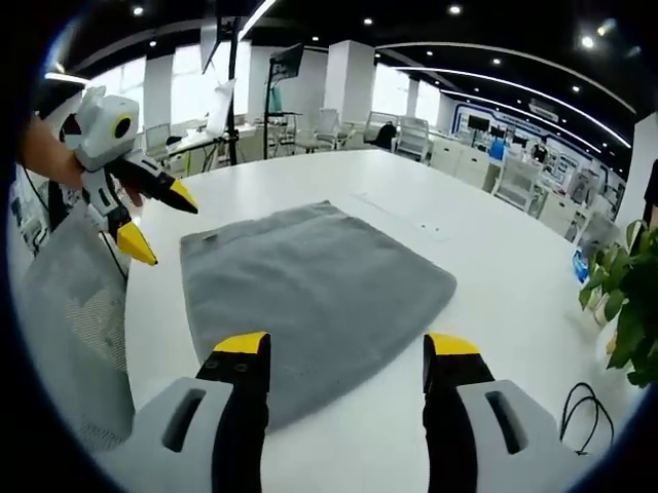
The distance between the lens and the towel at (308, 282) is 297 mm.
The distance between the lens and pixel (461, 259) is 376 mm.
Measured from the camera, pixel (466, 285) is 317 mm away.
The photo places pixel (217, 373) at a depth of 58 mm.
